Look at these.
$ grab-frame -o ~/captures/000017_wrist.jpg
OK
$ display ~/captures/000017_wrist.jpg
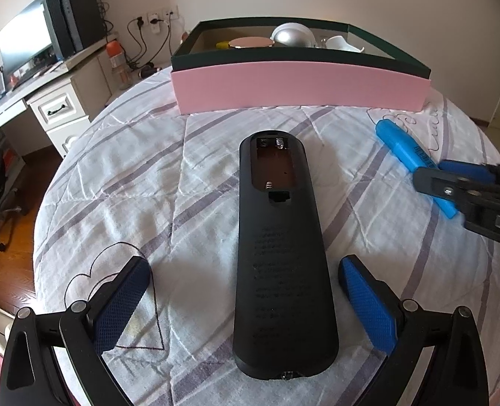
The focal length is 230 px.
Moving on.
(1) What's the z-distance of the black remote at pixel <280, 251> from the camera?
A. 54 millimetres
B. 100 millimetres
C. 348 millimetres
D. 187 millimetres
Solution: B
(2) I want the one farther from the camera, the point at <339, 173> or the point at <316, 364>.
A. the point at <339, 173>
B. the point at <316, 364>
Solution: A
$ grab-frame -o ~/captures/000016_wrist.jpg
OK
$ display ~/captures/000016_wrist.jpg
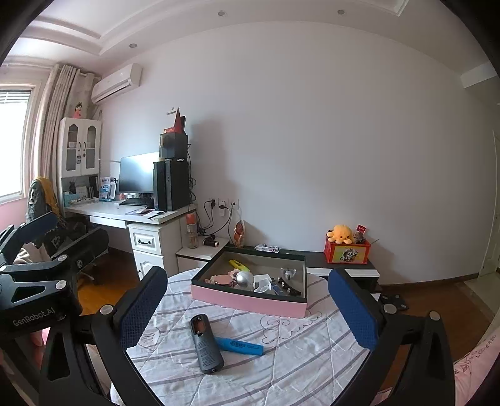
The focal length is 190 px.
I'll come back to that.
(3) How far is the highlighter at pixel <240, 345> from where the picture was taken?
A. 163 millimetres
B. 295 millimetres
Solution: B
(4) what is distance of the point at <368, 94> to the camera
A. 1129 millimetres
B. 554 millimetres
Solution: A
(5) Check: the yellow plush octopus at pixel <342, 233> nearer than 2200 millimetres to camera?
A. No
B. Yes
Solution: B
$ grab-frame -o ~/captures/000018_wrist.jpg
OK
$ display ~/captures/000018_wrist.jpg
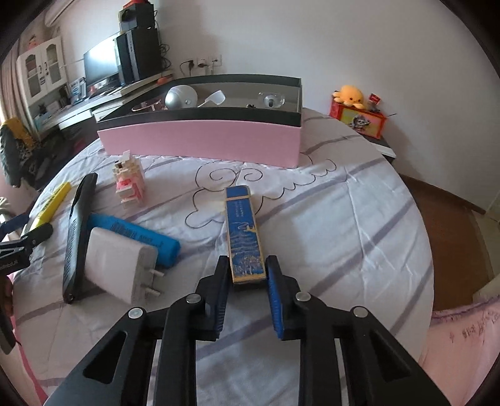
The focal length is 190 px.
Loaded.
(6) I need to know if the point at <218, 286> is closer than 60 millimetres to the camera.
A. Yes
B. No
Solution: B
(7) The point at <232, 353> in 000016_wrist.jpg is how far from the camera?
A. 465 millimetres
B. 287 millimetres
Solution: B
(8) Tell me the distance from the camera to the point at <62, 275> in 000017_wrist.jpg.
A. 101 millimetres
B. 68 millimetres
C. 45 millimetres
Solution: A
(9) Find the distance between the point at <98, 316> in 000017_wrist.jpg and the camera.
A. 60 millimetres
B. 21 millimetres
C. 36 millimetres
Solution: A
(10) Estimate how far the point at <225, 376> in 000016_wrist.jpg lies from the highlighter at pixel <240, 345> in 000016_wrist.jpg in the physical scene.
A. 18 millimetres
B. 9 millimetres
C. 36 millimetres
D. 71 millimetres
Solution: D
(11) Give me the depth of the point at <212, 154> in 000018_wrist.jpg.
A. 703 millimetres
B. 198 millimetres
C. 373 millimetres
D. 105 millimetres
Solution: B
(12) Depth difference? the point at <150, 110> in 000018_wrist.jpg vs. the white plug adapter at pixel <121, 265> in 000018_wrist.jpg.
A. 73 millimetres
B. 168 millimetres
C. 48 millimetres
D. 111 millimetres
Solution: D
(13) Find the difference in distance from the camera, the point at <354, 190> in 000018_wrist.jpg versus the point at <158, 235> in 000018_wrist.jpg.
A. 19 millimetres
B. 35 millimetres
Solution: B
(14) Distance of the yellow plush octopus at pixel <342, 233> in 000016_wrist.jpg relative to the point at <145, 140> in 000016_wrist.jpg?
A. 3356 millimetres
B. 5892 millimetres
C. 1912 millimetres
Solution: C
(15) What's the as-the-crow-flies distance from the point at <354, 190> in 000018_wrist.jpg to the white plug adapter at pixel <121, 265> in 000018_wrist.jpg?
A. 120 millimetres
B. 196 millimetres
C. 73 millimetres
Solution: B
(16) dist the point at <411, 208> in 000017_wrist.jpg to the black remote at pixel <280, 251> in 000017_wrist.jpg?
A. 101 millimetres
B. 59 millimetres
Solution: A
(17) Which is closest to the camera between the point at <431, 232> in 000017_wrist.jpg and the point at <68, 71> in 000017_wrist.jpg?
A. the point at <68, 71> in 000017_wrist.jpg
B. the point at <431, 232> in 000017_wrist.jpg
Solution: B
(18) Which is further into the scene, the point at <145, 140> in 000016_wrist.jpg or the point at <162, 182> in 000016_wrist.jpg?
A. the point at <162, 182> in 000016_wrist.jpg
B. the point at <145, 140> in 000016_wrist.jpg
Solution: B
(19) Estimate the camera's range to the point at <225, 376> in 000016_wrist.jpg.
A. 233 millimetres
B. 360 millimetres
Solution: A
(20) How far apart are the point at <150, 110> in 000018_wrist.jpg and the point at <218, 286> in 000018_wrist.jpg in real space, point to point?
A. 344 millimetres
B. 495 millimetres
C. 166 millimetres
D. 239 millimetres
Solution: D
